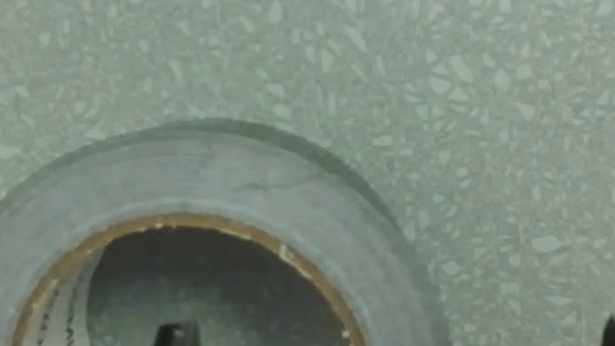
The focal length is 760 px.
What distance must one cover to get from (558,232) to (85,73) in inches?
5.23

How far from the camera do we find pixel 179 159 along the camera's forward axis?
151 mm

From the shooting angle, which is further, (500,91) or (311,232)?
(500,91)

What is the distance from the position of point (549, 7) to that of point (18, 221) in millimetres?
138

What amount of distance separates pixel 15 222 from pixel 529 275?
133mm

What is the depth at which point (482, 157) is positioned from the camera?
20.3 cm

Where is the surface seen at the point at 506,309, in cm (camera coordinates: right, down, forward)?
(5.4, 3.7, 20.8)

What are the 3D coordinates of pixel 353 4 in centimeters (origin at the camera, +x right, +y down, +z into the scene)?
(1.1, -4.2, 19.9)

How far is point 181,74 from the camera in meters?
0.202

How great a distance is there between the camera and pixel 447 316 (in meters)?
0.209

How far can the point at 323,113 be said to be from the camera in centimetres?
20.3

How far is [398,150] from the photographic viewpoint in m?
0.204

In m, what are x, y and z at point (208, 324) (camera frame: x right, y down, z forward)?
(-0.028, 0.043, 0.210)

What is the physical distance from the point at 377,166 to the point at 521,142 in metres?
0.037

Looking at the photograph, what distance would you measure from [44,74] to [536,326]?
15.0 cm

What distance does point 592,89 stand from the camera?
7.92 inches

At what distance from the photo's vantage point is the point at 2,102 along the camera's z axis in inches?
8.02

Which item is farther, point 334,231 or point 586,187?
point 586,187

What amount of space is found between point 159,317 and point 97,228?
6.6 centimetres

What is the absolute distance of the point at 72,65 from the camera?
202 millimetres
